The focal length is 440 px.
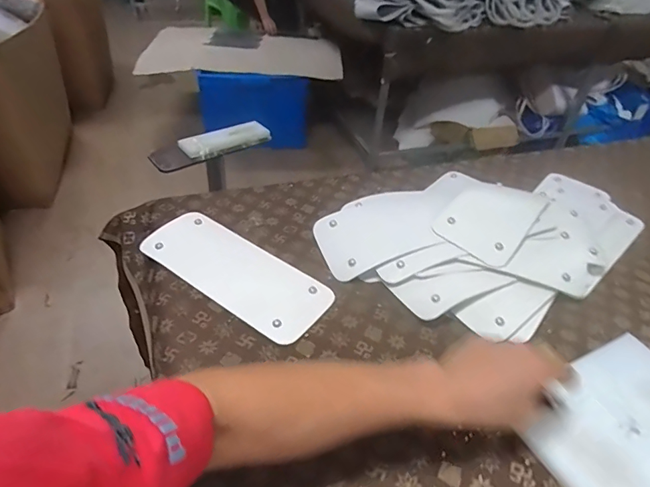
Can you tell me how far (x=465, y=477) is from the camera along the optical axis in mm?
455

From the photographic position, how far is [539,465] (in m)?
0.47

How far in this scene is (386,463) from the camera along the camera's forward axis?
458 mm

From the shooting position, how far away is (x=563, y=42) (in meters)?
2.03

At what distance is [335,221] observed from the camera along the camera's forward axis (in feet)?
2.29

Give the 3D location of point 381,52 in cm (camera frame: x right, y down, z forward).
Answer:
(23.4, -79.1, 184.4)

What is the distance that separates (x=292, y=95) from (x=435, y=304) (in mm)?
1784

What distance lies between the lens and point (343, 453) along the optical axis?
45.9cm

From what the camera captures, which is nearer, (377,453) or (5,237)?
(377,453)

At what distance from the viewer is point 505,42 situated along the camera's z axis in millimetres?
1913

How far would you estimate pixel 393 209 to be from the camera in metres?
0.71

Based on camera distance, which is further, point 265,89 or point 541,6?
point 265,89

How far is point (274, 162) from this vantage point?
225.2 centimetres

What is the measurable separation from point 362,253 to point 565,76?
2126 mm

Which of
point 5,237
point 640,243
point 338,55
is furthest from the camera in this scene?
point 338,55

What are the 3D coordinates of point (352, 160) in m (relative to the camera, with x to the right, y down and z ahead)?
(0.133, -0.405, 2.181)

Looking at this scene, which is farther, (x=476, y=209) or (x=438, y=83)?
(x=438, y=83)

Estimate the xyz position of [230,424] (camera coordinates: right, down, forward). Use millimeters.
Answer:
(-73, 140, 342)

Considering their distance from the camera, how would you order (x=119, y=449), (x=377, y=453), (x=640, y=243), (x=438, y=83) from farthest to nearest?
(x=438, y=83), (x=640, y=243), (x=377, y=453), (x=119, y=449)

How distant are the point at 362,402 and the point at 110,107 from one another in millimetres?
2652

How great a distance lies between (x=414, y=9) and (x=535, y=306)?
1465 mm

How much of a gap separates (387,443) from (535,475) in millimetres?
152

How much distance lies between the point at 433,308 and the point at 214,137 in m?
0.64
